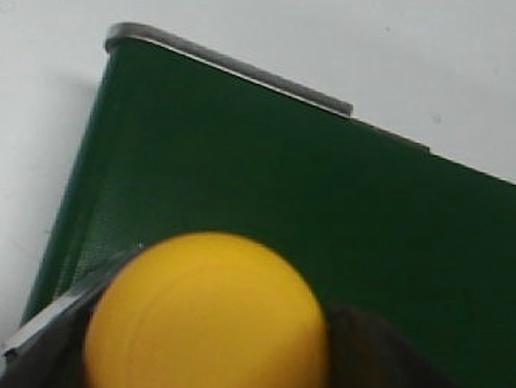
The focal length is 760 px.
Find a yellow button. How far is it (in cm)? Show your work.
Pixel: (203, 368)
Edge pixels: (84, 372), (327, 372)
Apparent size = 327 − 84 = 243 px
Physical size ≈ 3.7 cm
Depth = focal length × physical size / apparent size = 760 × 3.7 / 243 = 11.6 cm
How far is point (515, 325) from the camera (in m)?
0.256
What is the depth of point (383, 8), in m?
0.348
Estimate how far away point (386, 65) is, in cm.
34.3
